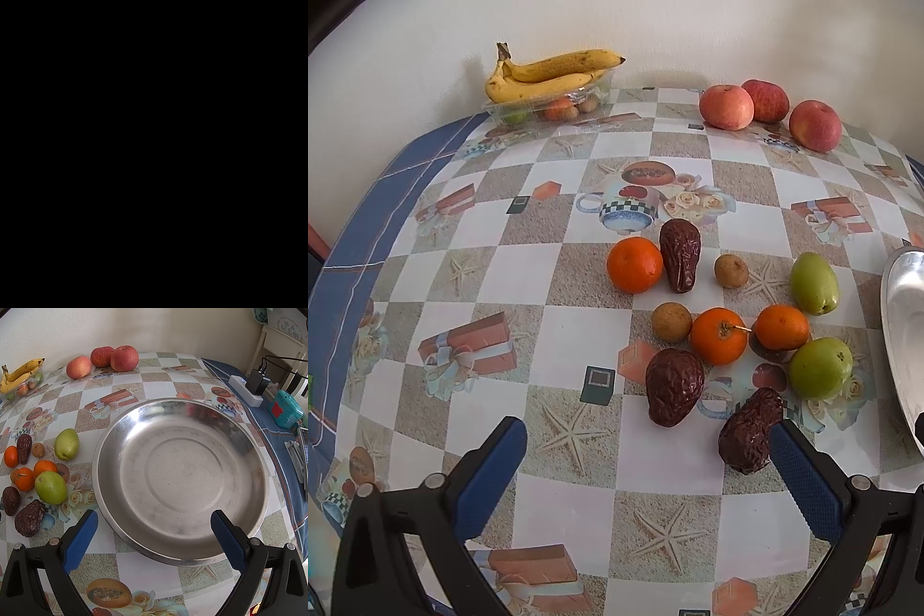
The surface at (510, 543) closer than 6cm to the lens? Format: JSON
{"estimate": false}

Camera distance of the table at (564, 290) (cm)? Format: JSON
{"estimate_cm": 22.5}

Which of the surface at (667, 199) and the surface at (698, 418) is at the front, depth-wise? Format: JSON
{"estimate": "surface at (698, 418)"}

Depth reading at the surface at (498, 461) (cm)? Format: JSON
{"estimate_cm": 8.1}

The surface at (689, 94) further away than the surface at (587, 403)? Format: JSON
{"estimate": true}

